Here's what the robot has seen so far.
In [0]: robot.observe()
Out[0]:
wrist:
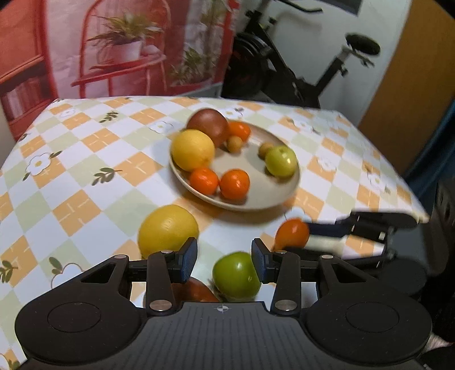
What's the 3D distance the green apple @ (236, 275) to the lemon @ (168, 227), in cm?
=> 7.1 cm.
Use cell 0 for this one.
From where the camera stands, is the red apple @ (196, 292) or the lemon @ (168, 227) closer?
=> The red apple.
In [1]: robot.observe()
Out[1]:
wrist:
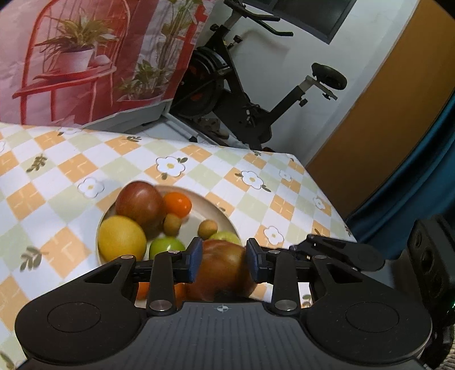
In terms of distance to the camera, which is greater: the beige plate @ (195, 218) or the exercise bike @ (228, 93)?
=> The exercise bike.
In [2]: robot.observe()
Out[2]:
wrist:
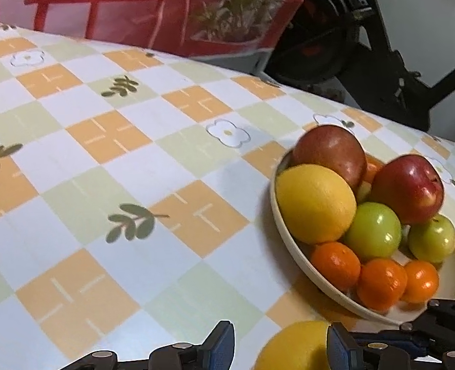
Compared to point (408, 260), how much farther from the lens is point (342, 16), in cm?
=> 88.4 cm.
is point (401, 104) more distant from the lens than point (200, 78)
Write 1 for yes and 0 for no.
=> 1
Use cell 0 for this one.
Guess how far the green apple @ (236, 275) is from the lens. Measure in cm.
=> 15.9 cm.
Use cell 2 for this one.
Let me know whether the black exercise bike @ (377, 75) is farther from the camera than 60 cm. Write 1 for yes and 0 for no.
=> 1
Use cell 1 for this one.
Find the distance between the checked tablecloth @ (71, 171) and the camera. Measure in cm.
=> 28.1 cm.
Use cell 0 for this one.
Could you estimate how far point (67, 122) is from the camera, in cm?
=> 33.7 cm.
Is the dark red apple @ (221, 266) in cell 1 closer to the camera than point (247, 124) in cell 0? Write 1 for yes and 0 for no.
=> 1
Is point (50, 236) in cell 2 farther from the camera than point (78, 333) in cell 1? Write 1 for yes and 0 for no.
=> 1
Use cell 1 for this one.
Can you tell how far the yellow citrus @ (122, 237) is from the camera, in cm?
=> 20.1 cm.
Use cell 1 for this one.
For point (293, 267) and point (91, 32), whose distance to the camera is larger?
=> Point (91, 32).
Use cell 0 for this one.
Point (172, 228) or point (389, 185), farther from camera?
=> Point (389, 185).
